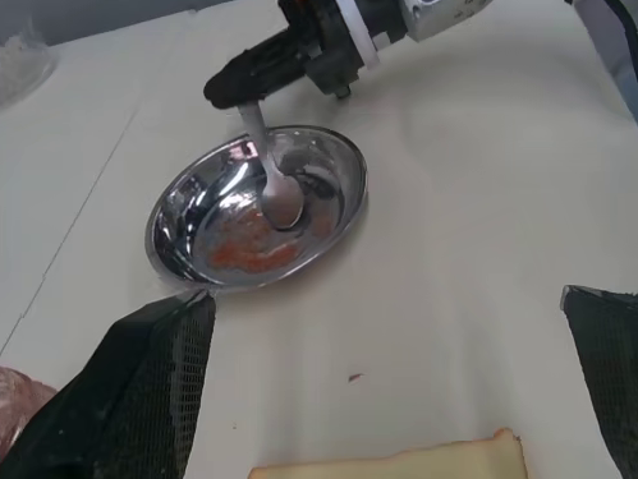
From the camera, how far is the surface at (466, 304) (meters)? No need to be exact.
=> 0.24 m
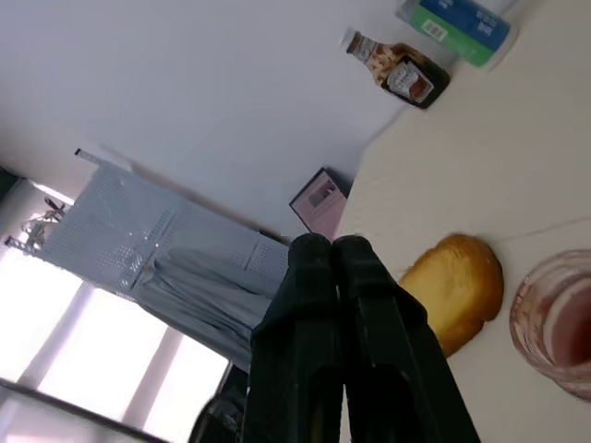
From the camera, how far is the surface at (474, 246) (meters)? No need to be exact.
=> 0.31 m
